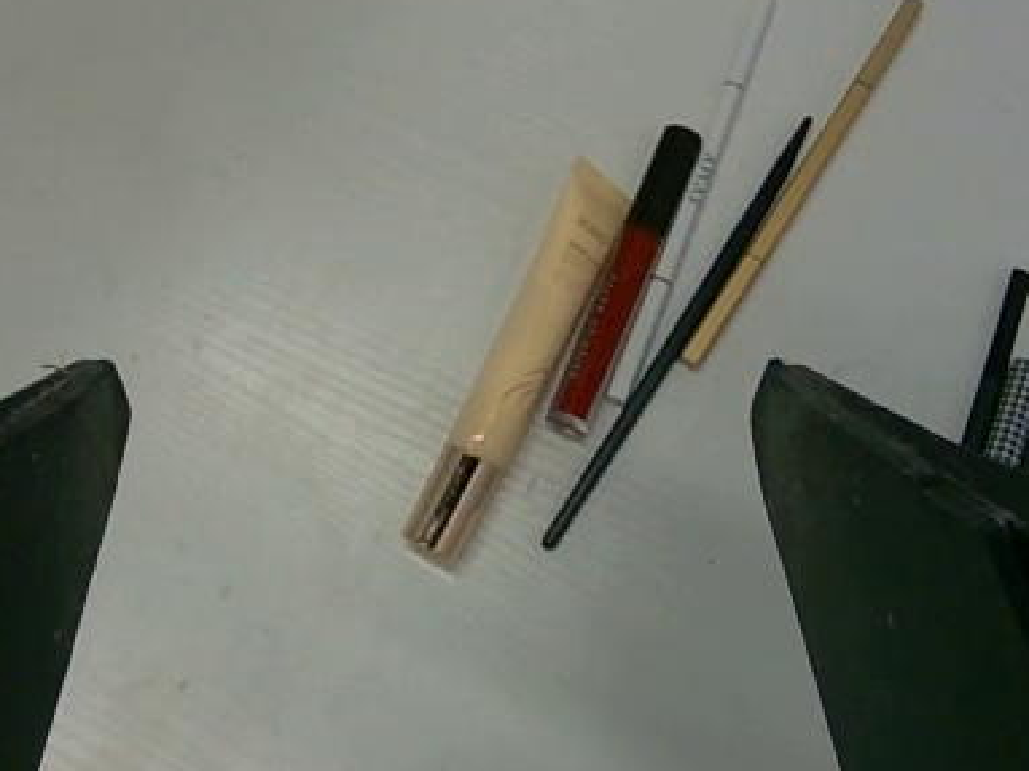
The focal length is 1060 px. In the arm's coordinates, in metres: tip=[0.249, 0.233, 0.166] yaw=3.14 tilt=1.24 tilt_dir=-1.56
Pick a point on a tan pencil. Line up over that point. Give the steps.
Tan pencil: pixel (804, 175)
Where the gripper would land: (466, 522)
Offset right in the picture ≈ 0.107 m
Offset up in the picture ≈ 0.105 m
Picture right, in the arm's axes = (cos(yaw), sin(yaw)) = (cos(3.14), sin(3.14)) = (-1.000, 0.002)
Picture up, in the arm's axes = (-sin(yaw), cos(yaw)) = (-0.002, -1.000)
Move = offset right · picture right + offset up · picture up = 0.107 · (-1.000, 0.002) + 0.105 · (-0.002, -1.000) = (-0.107, -0.105) m
Target = tip + move = (0.249, 0.233) + (-0.107, -0.105) = (0.142, 0.128) m
Distance to move = √((-0.107)² + (-0.105)²) = 0.150 m
Lined up to begin with (within 0.02 m)? 0.150 ≥ 0.02, so no
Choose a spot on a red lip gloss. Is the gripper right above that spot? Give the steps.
Red lip gloss: pixel (630, 283)
Where the gripper would land: (466, 522)
Offset right in the picture ≈ 0.050 m
Offset up in the picture ≈ 0.070 m
Picture right, in the arm's axes = (cos(yaw), sin(yaw)) = (cos(3.14), sin(3.14)) = (-1.000, 0.002)
Picture up, in the arm's axes = (-sin(yaw), cos(yaw)) = (-0.002, -1.000)
Move = offset right · picture right + offset up · picture up = 0.050 · (-1.000, 0.002) + 0.070 · (-0.002, -1.000) = (-0.050, -0.070) m
Target = tip + move = (0.249, 0.233) + (-0.050, -0.070) = (0.199, 0.163) m
Distance to move = √((-0.050)² + (-0.070)²) = 0.086 m
Lined up (within 0.02 m)? 0.086 ≥ 0.02, so no
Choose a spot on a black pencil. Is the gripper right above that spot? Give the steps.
Black pencil: pixel (683, 337)
Where the gripper would land: (466, 522)
Offset right in the picture ≈ 0.065 m
Offset up in the picture ≈ 0.054 m
Picture right, in the arm's axes = (cos(yaw), sin(yaw)) = (cos(3.14), sin(3.14)) = (-1.000, 0.002)
Picture up, in the arm's axes = (-sin(yaw), cos(yaw)) = (-0.002, -1.000)
Move = offset right · picture right + offset up · picture up = 0.065 · (-1.000, 0.002) + 0.054 · (-0.002, -1.000) = (-0.065, -0.054) m
Target = tip + move = (0.249, 0.233) + (-0.065, -0.054) = (0.184, 0.179) m
Distance to move = √((-0.065)² + (-0.054)²) = 0.085 m
Lined up (within 0.02 m)? 0.085 ≥ 0.02, so no
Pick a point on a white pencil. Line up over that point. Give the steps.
White pencil: pixel (721, 135)
Where the gripper would land: (466, 522)
Offset right in the picture ≈ 0.083 m
Offset up in the picture ≈ 0.122 m
Picture right, in the arm's axes = (cos(yaw), sin(yaw)) = (cos(3.14), sin(3.14)) = (-1.000, 0.002)
Picture up, in the arm's axes = (-sin(yaw), cos(yaw)) = (-0.002, -1.000)
Move = offset right · picture right + offset up · picture up = 0.083 · (-1.000, 0.002) + 0.122 · (-0.002, -1.000) = (-0.083, -0.122) m
Target = tip + move = (0.249, 0.233) + (-0.083, -0.122) = (0.166, 0.111) m
Distance to move = √((-0.083)² + (-0.122)²) = 0.148 m
Lined up to begin with (within 0.02 m)? 0.148 ≥ 0.02, so no
